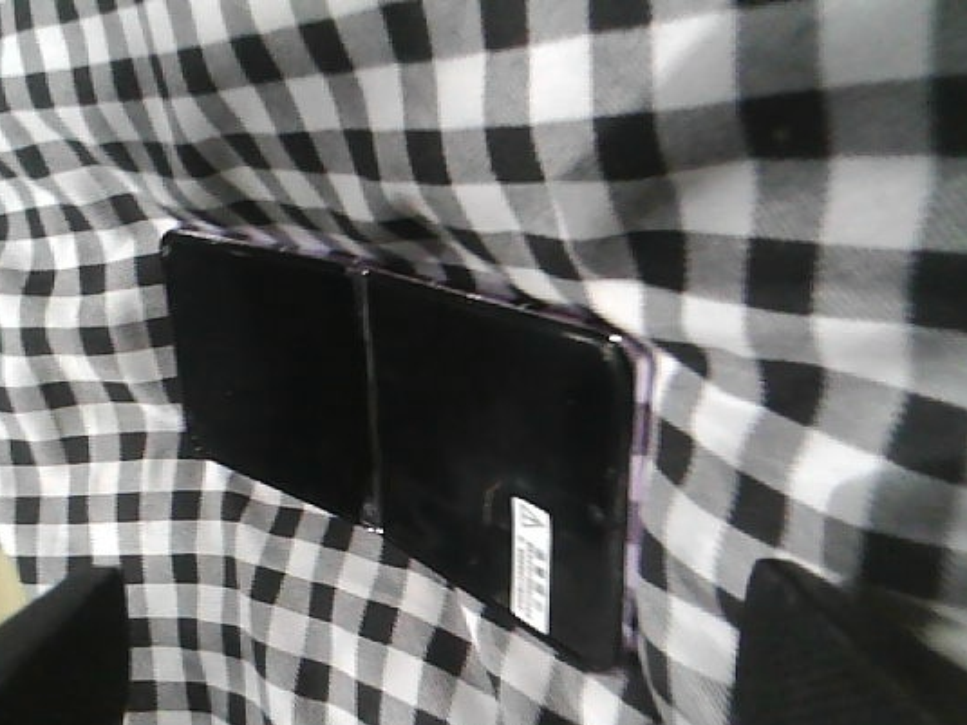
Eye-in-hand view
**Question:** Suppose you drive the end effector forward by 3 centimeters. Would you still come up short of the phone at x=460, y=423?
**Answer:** yes

